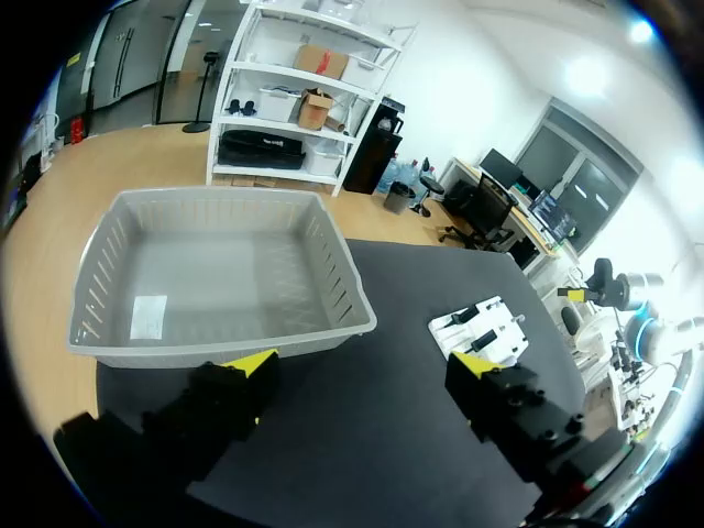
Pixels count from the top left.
The camera is separated from the point at x=364, y=216 by 2.02 m.
The camera is separated from the point at x=441, y=224 by 2.61 m.
The camera is separated from the point at x=250, y=136 by 1.53 m.
The camera is separated from the point at x=310, y=160 by 1.76 m.
The camera is separated from the point at x=326, y=152 by 1.79 m.
The camera is separated from the point at x=497, y=133 by 2.38 m.
